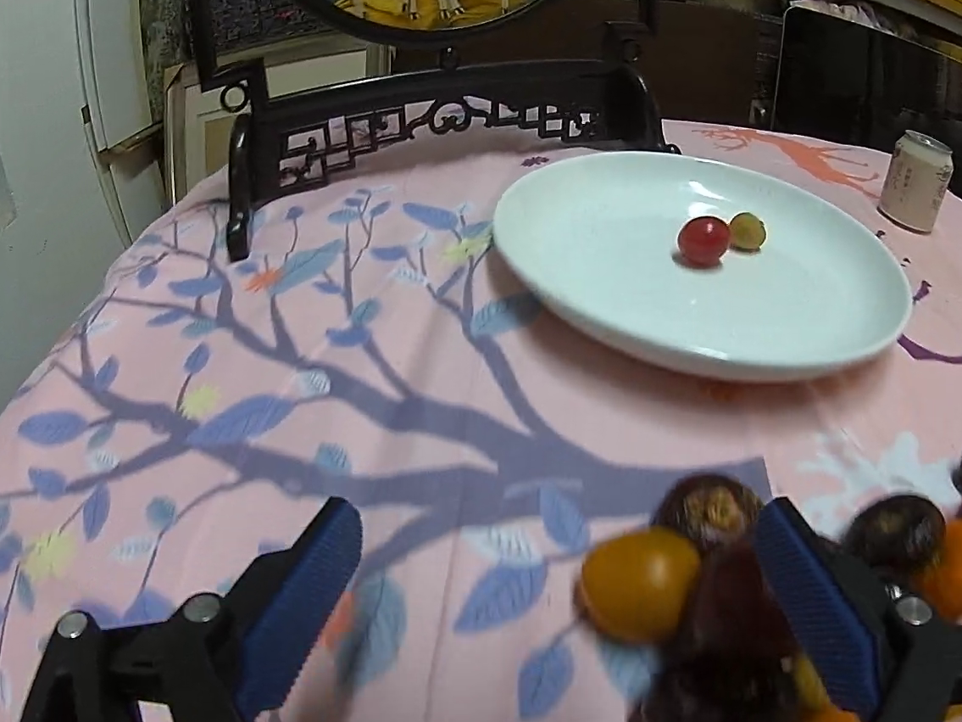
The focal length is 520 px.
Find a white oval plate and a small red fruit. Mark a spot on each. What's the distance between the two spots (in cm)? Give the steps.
White oval plate: at (586, 229), depth ≈ 33.7 cm
Small red fruit: at (704, 237), depth ≈ 30.0 cm
Offset in the image plane ≈ 7.0 cm
Depth offset = 33.7 - 30.0 = 3.7 cm
Straight-line distance = √(offset in the image plane² + depth offset²) = √(7.0² + 3.7²) = 7.9 cm
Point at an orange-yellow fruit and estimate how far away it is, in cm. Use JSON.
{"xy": [638, 581], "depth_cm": 13.8}
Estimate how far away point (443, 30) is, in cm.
35.4
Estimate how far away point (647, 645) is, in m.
0.15
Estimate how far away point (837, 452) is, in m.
0.21
